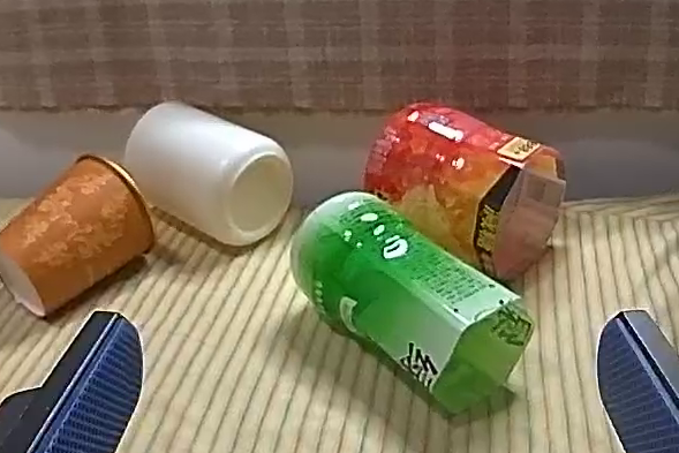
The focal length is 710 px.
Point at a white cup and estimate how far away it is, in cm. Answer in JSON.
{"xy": [213, 172], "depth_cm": 41.1}
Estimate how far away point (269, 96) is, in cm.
47.8
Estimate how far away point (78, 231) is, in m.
0.37
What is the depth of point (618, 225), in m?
0.43
